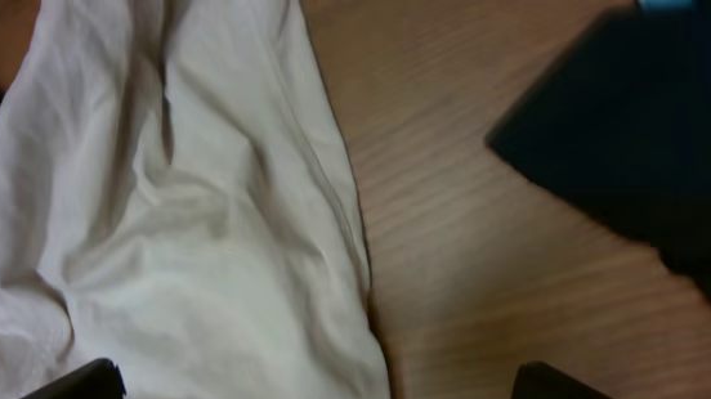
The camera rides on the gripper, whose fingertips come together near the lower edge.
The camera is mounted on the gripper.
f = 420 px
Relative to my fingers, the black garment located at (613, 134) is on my right.
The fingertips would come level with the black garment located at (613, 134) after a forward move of 5.6 in.
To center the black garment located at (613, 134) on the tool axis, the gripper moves 5.9 in to the right and 1.1 in up.
